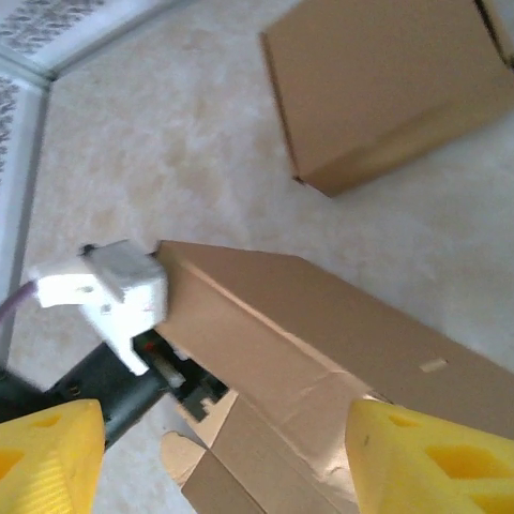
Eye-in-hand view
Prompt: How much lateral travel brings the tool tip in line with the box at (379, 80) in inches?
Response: Measured sideways from the fingers, the position of the box at (379, 80) is 4.3 in to the right.

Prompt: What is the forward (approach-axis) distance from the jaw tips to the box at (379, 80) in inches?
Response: The approach-axis offset between the TCP and the box at (379, 80) is 9.7 in.

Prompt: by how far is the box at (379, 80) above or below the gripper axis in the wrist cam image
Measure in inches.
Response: On the wrist cam picture, the box at (379, 80) is away from where the fingers aim, vertically, by 2.3 in up.

